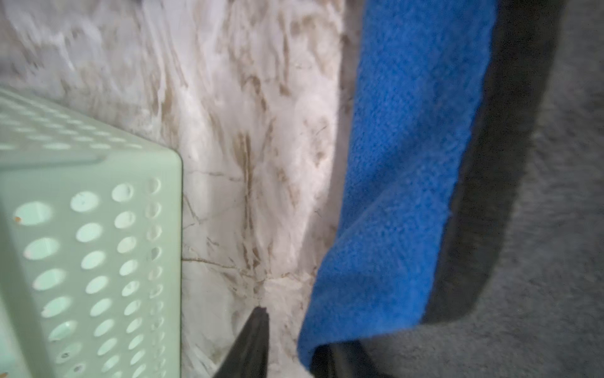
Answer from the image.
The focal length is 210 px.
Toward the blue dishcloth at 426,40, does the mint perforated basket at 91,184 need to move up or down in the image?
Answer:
up
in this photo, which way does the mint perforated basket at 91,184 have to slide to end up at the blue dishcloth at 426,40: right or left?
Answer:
right
